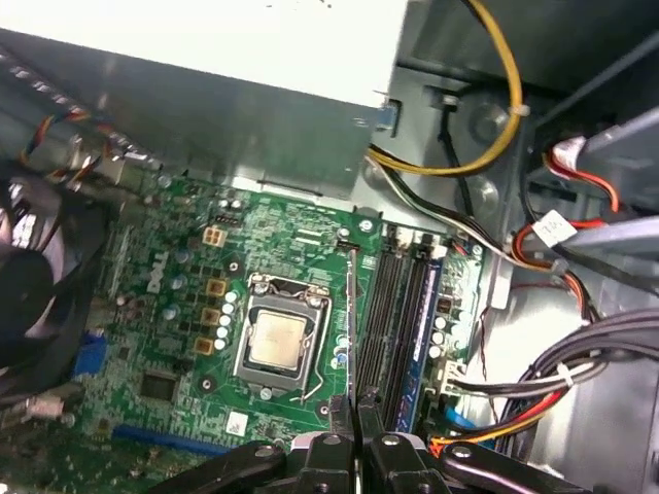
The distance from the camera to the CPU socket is 249 millimeters.
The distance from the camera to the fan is 181 millimeters.
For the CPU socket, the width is 49 millimeters.
